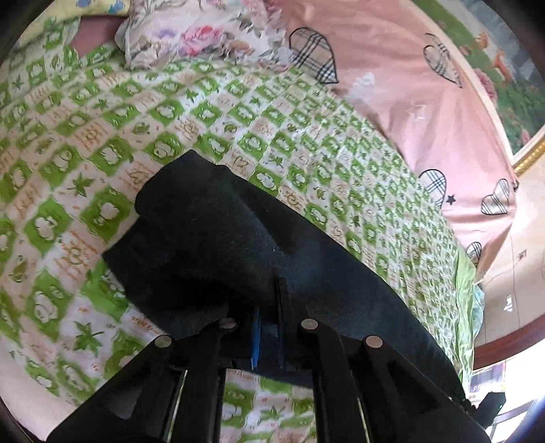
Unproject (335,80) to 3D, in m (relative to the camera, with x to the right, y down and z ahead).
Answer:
(0.173, -0.383, 0.420)

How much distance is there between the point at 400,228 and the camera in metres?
0.43

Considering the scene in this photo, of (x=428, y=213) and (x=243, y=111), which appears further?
(x=428, y=213)

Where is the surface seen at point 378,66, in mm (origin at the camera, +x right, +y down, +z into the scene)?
(274, -404, 349)

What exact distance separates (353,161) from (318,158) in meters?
0.11

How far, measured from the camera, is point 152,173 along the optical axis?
17.6cm

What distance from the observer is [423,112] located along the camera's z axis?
1.271ft

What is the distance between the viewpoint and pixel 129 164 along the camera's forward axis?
0.17m

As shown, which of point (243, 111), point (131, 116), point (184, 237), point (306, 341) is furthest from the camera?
point (243, 111)

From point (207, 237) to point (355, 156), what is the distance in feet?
1.31

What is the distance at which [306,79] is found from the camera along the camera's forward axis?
425 millimetres

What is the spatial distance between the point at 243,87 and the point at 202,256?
32.6cm

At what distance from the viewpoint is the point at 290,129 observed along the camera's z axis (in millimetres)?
329

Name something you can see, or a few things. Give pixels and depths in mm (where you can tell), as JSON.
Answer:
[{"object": "dark pants", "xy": [218, 245], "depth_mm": 114}, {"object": "green patterned bedspread", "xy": [85, 143]}]

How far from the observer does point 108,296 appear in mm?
116

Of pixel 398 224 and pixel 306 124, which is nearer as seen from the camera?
pixel 306 124

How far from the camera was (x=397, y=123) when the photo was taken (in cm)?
44.2

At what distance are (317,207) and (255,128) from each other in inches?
5.82
